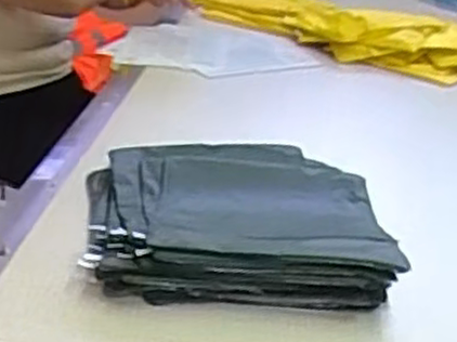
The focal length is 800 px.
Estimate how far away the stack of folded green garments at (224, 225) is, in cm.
94.5
